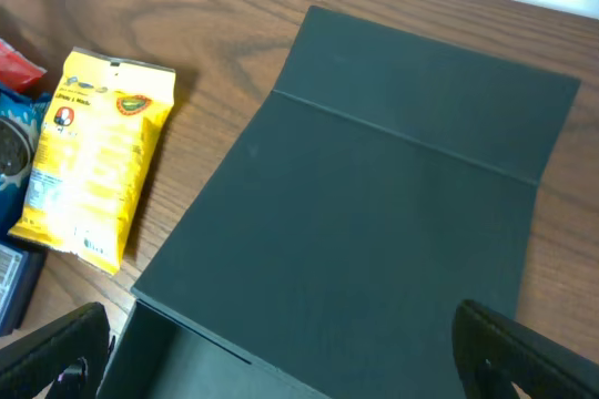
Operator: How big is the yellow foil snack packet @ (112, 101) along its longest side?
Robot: approx. 16.9 centimeters
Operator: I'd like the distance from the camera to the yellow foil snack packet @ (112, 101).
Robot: approx. 29.1 centimeters
